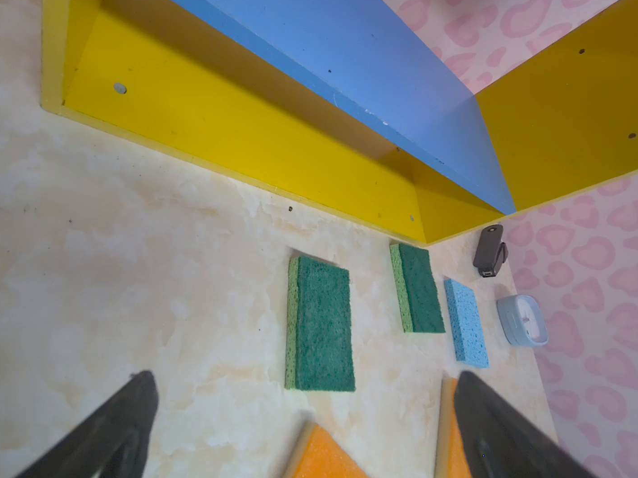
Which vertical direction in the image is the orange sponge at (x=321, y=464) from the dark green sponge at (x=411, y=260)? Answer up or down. down
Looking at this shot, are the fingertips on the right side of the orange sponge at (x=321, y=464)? No.
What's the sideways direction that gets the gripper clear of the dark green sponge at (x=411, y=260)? left
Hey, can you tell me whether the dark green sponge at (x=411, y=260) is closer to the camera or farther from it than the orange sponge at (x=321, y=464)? farther
